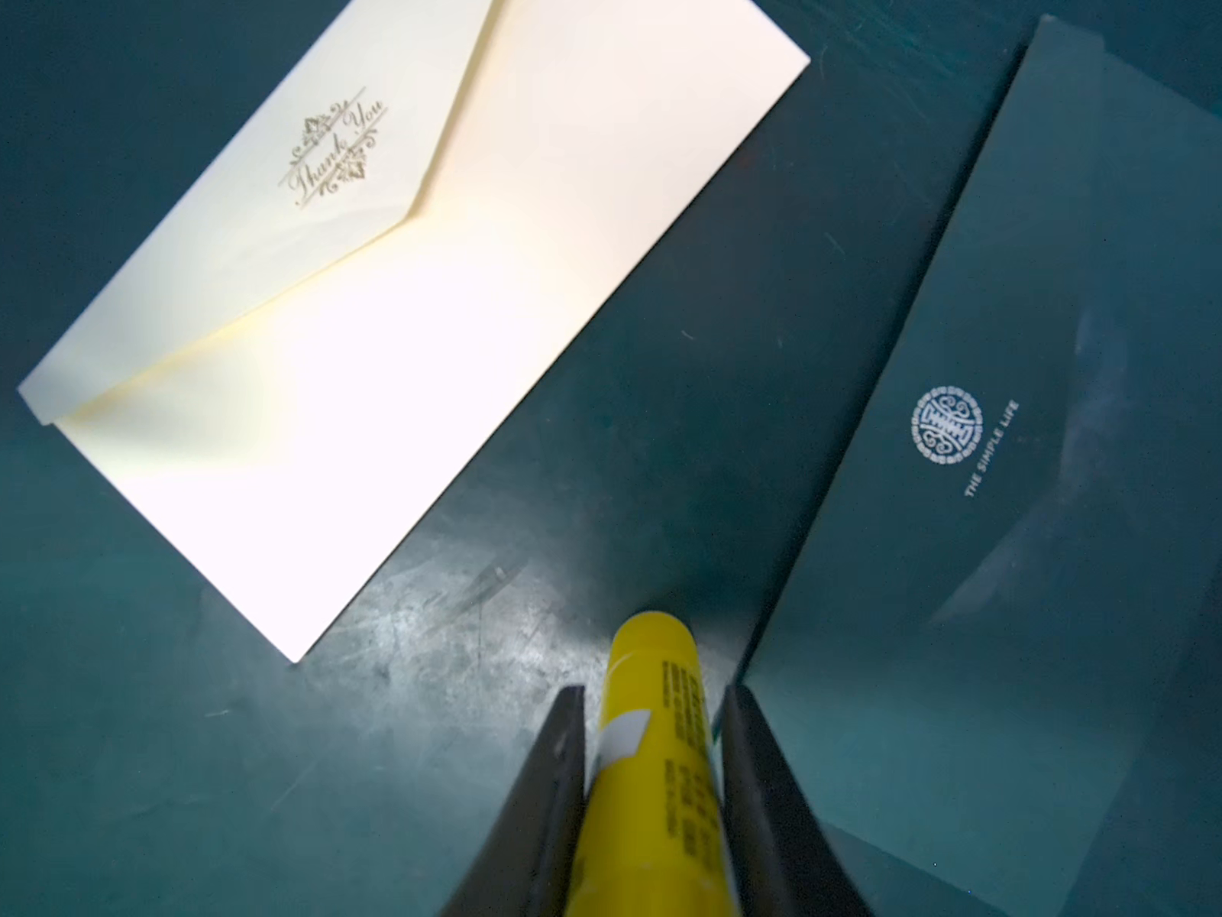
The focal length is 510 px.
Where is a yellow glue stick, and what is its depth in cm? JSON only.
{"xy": [650, 857], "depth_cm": 6.6}
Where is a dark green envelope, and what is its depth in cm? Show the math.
Location: (976, 635)
Edges: (881, 849), (1211, 116)
Apparent size = sqrt((1211 - 881)^2 + (849 - 116)^2) = 804 px
True size: about 22.6 cm
Depth = focal length * true size / apparent size = 510 * 22.6 / 804 = 14.3 cm
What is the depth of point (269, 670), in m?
0.151
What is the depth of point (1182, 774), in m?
0.152
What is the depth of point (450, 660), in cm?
15.1
